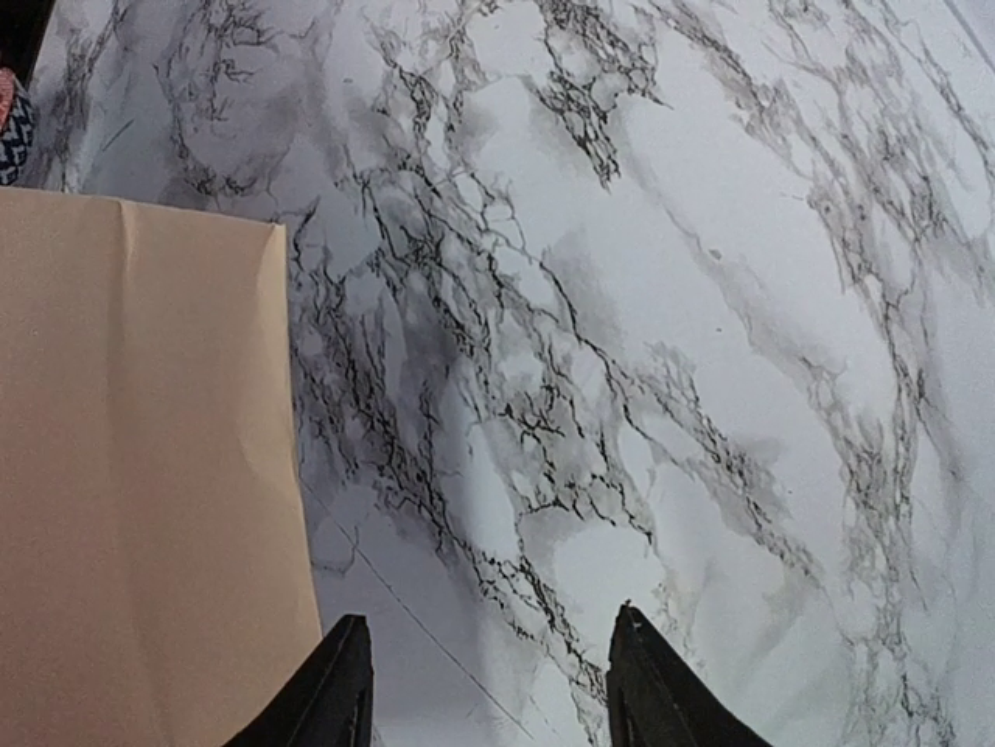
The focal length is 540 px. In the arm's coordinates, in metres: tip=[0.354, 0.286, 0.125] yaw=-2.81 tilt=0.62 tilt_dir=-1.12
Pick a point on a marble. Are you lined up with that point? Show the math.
Marble: pixel (641, 279)
Where the gripper would land if lowered straight down: (511, 547)
Gap right in the picture ≈ 0.056 m
Gap up in the picture ≈ 0.109 m
Picture right, in the arm's axes = (cos(yaw), sin(yaw)) = (cos(-2.81), sin(-2.81)) = (-0.946, -0.326)
Picture up, in the arm's axes = (-sin(yaw), cos(yaw)) = (0.326, -0.946)
Move = gap right × picture right + gap up × picture up = 0.056 × (-0.946, -0.326) + 0.109 × (0.326, -0.946) = (-0.017, -0.121) m
Goal = tip + move = (0.354, 0.286) + (-0.017, -0.121) = (0.337, 0.165) m
Length of the move = √((-0.017)² + (-0.121)²) = 0.122 m
Lined up (within 0.02 m)? 0.122 ≥ 0.02, so no
